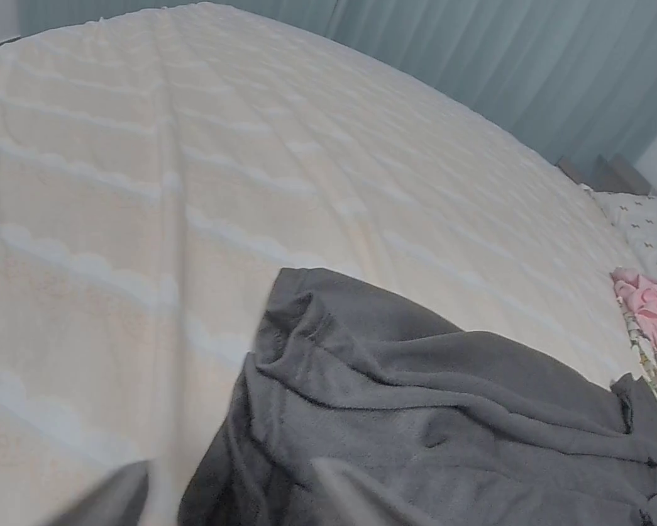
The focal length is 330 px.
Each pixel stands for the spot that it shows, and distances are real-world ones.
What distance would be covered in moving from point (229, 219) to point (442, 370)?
170 mm

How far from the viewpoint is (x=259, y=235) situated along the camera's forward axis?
21.4 cm

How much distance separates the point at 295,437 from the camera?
0.437 ft

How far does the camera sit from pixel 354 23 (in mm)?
1250

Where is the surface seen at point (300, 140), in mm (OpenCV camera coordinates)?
(-24, -126, 332)

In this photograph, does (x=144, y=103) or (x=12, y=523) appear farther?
(x=144, y=103)

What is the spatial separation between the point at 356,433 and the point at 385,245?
156 millimetres

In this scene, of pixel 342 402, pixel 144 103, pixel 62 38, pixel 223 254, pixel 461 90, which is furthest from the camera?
pixel 461 90

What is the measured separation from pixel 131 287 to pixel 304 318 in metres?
0.094

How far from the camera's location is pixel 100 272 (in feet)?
0.470

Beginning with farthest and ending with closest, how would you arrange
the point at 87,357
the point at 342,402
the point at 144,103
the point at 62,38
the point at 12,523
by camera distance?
the point at 62,38
the point at 144,103
the point at 342,402
the point at 87,357
the point at 12,523

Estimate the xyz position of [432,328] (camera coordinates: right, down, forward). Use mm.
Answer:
(68, 40, 212)

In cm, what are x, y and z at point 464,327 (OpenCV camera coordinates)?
(10.5, 4.6, 25.0)

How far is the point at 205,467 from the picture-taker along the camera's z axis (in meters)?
0.106

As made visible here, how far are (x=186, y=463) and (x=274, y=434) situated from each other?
0.040 metres

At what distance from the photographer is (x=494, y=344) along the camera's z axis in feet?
0.764

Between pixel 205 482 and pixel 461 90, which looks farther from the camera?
pixel 461 90

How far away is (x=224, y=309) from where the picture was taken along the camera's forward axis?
0.538 ft

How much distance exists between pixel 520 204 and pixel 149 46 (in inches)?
25.64

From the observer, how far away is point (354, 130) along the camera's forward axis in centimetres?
42.7

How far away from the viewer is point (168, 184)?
0.206m

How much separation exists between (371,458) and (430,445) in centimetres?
4.9

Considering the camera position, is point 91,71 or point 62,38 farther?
point 62,38
